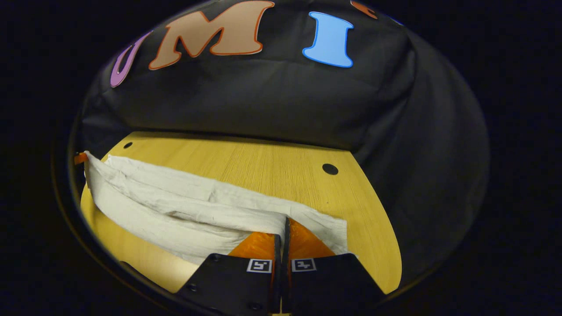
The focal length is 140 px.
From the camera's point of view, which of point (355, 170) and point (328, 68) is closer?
point (328, 68)

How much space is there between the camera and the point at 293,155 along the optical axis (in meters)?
0.47

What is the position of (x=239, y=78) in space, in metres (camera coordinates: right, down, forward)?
(-0.111, -0.251, 0.302)

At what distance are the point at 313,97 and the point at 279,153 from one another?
0.23m

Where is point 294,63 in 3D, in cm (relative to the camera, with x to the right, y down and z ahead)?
(3.2, -28.4, 27.5)

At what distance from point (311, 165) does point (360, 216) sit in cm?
22.9

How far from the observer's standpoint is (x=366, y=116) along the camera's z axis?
42.4 cm

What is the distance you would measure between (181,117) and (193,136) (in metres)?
0.11

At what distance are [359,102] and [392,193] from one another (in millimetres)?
484

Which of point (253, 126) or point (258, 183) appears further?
point (253, 126)

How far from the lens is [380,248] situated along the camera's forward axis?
206mm

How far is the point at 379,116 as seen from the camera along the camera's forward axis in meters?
0.42

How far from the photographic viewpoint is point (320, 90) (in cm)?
34.6

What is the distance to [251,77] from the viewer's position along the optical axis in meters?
0.31

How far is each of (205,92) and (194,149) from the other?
0.678 feet

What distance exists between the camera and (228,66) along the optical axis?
0.874ft

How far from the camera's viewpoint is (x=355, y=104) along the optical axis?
15.06 inches

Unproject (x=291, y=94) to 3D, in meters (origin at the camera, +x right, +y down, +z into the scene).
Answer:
(0.028, -0.214, 0.353)

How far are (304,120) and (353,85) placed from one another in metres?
0.21

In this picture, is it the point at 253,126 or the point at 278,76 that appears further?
the point at 253,126

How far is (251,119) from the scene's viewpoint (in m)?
0.41
